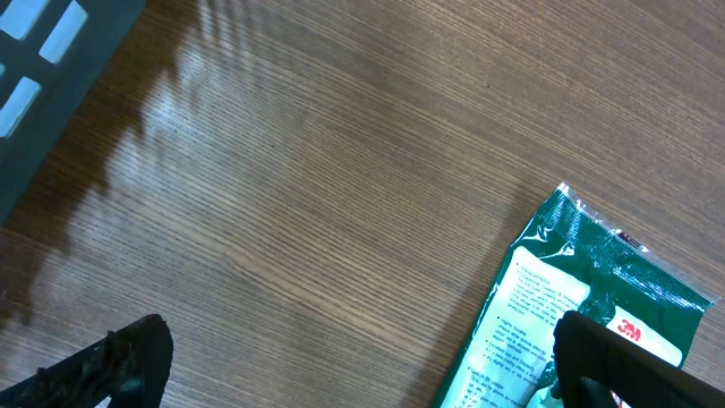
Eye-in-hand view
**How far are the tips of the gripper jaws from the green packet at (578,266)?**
Distance is 189 mm.

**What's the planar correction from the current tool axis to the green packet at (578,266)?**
You'd move 134 mm right and 63 mm down.

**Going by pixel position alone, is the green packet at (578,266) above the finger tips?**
Yes.

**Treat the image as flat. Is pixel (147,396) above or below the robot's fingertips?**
Pixel (147,396) appears below the robot's fingertips in the image.

